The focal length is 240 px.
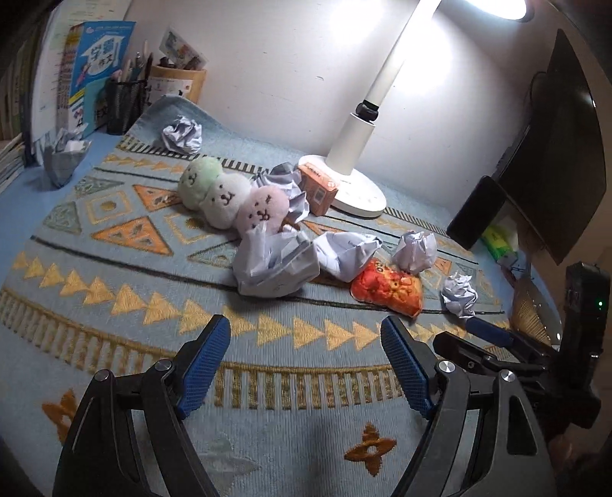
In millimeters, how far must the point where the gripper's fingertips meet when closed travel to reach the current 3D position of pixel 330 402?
66

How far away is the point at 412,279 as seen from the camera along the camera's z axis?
22.1 centimetres

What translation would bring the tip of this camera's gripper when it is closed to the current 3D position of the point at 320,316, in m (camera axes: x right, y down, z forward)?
(0.014, 0.014, 0.051)

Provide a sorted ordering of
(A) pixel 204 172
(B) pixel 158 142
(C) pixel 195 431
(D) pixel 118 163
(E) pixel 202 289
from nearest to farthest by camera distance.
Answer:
(C) pixel 195 431 < (E) pixel 202 289 < (A) pixel 204 172 < (D) pixel 118 163 < (B) pixel 158 142

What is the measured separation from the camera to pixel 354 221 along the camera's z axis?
1.001ft

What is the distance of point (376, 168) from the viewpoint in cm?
43.9

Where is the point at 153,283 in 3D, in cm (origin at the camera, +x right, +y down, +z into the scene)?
(-10.8, 2.0, 14.4)

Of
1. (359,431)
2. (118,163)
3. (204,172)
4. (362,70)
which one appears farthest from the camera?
(362,70)

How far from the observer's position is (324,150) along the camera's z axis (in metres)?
0.408

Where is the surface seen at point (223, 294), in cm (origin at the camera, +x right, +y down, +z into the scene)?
(-5.8, 2.9, 16.3)

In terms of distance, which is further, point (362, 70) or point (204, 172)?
point (362, 70)

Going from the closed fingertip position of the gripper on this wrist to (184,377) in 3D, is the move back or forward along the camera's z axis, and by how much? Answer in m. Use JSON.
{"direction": "back", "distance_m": 0.065}

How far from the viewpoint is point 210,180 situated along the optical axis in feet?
0.620

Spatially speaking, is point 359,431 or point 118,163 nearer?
point 359,431

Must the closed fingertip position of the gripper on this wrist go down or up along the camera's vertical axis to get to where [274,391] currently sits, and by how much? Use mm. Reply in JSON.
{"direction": "down", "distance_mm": 50}

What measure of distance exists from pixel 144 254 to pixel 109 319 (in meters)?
0.062

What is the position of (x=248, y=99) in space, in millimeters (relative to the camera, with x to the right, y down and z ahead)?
(-92, -262, 325)

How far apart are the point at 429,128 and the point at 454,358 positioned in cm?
43.8

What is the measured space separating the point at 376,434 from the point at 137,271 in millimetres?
210

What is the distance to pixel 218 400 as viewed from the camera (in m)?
0.111

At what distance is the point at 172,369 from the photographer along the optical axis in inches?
2.65

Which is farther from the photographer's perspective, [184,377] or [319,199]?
[319,199]

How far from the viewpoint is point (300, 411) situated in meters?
0.124

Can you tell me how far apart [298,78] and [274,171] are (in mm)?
233

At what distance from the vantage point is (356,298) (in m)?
0.208

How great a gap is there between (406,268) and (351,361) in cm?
14.6

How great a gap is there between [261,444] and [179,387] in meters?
0.077
